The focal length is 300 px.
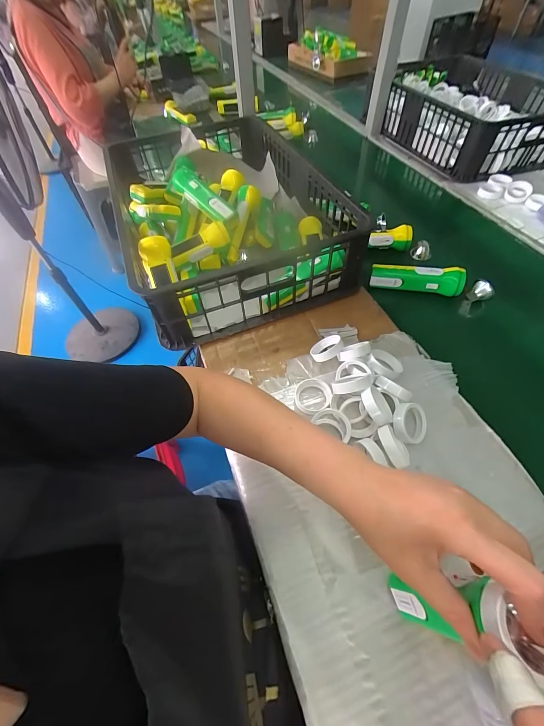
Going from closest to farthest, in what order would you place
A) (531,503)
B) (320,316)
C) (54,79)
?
(531,503), (320,316), (54,79)

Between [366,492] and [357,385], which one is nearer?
[366,492]

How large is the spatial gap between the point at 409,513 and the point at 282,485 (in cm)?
19.7

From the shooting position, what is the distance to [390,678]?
11.08 inches

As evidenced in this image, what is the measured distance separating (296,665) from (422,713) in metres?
0.115

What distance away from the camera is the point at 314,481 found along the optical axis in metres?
0.261

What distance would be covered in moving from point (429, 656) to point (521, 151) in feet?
3.634

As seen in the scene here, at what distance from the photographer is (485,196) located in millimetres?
763

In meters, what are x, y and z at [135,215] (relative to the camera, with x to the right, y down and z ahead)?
(-0.306, -0.331, 0.672)

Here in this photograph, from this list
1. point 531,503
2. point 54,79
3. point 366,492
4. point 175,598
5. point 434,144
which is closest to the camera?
point 175,598

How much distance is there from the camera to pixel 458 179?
0.822m

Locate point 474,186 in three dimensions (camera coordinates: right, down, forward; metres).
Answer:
(0.528, -0.459, 0.781)

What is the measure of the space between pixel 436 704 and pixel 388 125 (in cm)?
134.5

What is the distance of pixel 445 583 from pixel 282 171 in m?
0.808

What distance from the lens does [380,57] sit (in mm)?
901

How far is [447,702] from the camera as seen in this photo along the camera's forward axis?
10.70 inches

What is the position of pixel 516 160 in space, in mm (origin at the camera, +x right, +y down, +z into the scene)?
(658, -546, 807)

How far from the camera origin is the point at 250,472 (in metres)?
0.389

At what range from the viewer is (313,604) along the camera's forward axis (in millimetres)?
314

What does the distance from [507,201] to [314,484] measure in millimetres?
901

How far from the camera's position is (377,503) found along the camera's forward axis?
0.222 metres

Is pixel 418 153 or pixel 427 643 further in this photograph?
pixel 418 153
